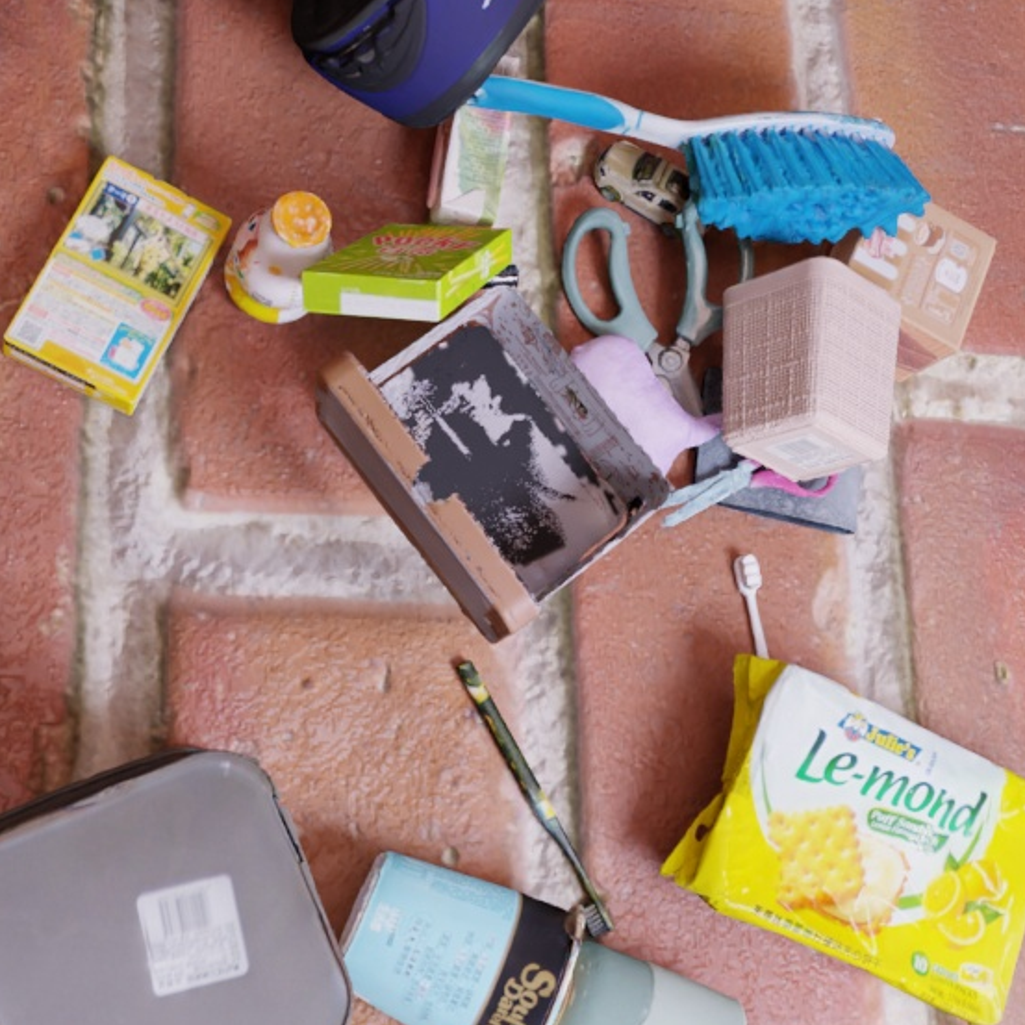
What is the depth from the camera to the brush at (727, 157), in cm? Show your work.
Opposite edges: (470, 104), (897, 154)
Real size across the view ≈ 27.9 cm
Size in the image = √((897 − 470)² + (154 − 104)²) = 430 px
Focal length ≈ 1700 px
Distance = focal length × real size ÷ size in the image = 1700 × 27.9 ÷ 430 = 110.3 cm
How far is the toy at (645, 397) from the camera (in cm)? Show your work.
Opposite edges: (596, 337), (689, 449)
Real size across the view ≈ 9.5 cm
Size in the image = √((689 − 596)² + (449 − 337)²) = 146 px
Distance = focal length × real size ÷ size in the image = 1700 × 9.5 ÷ 146 = 110.6 cm
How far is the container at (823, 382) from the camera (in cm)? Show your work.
Opposite edges: (811, 258), (811, 480)
Real size across the view ≈ 14.2 cm
Size in the image = 480 − 258 = 222 px
Distance = focal length × real size ÷ size in the image = 1700 × 14.2 ÷ 222 = 108.7 cm
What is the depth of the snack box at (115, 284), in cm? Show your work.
Opposite edges: (169, 184), (63, 382)
Real size across the view ≈ 13.8 cm
Size in the image = √((169 − 63)² + (382 − 184)²) = 225 px
Distance = focal length × real size ÷ size in the image = 1700 × 13.8 ÷ 225 = 104.3 cm
